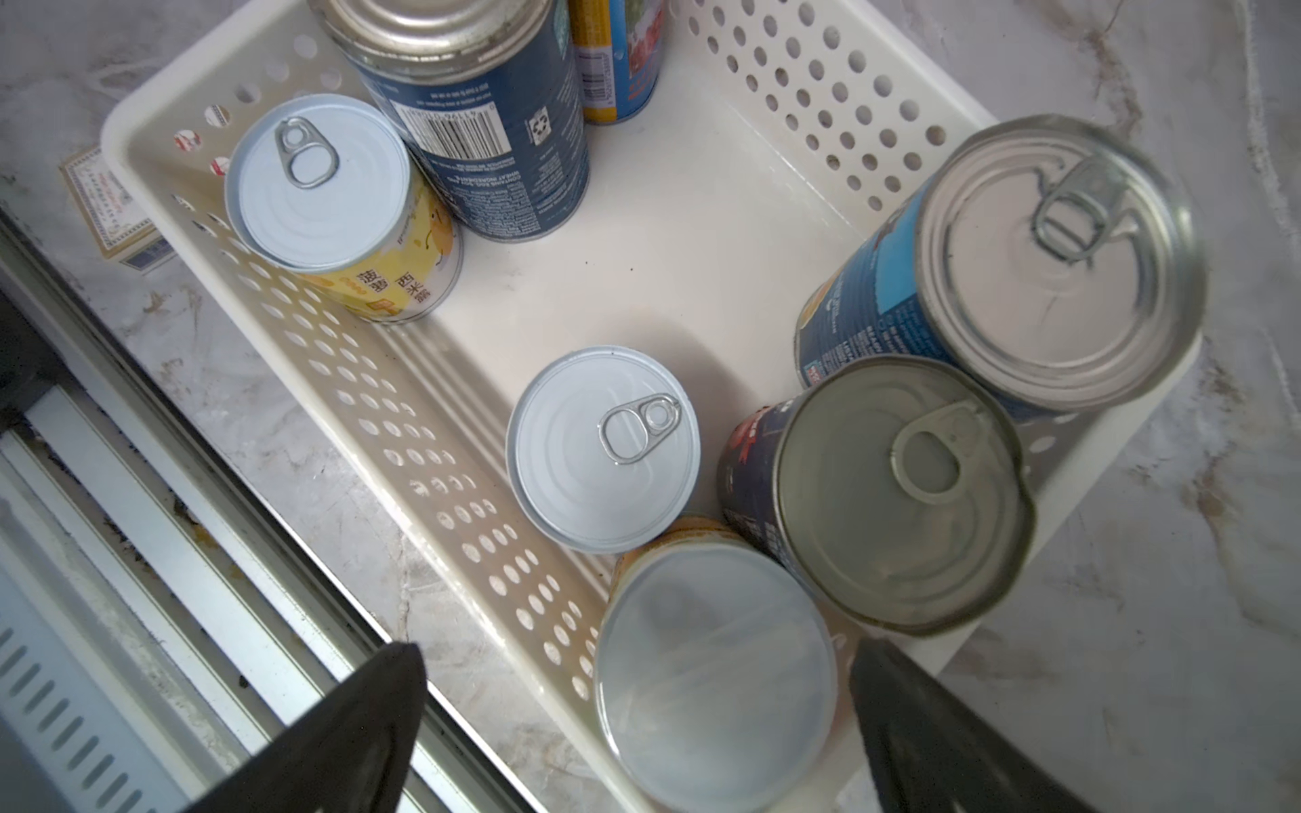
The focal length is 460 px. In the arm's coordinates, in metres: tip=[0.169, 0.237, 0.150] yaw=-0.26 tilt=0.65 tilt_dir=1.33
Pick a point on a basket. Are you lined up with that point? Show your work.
Basket: at (797, 122)
Going straight down, the gripper lands at: (646, 608)
Offset right in the image: about 0.077 m
Offset up in the image: about 0.211 m
Image right, in the arm's axes = (cos(yaw), sin(yaw)) = (cos(-0.26), sin(-0.26)) = (0.966, -0.257)
Image up, in the arm's axes = (-sin(yaw), cos(yaw)) = (0.257, 0.966)
Move = offset right * image right + offset up * image up = 0.077 * (0.966, -0.257) + 0.211 * (0.257, 0.966) = (0.129, 0.184) m
Goal = tip + move = (0.169, 0.237) + (0.129, 0.184) = (0.298, 0.421) m
Distance to move = sqrt(0.129^2 + 0.184^2) = 0.225 m
Lined up (within 0.02 m)? 0.225 >= 0.02, so no
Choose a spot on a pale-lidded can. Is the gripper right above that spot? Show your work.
Pale-lidded can: at (331, 201)
Going straight down, the gripper lands at: (646, 608)
Offset right in the image: about -0.131 m
Offset up in the image: about 0.143 m
Image right, in the arm's axes = (cos(yaw), sin(yaw)) = (cos(-0.26), sin(-0.26)) = (0.966, -0.257)
Image up, in the arm's axes = (-sin(yaw), cos(yaw)) = (0.257, 0.966)
Move = offset right * image right + offset up * image up = -0.131 * (0.966, -0.257) + 0.143 * (0.257, 0.966) = (-0.090, 0.172) m
Goal = tip + move = (0.169, 0.237) + (-0.090, 0.172) = (0.079, 0.409) m
Distance to move = sqrt((-0.090)^2 + 0.172^2) = 0.194 m
Lined up (within 0.02 m)? 0.194 >= 0.02, so no
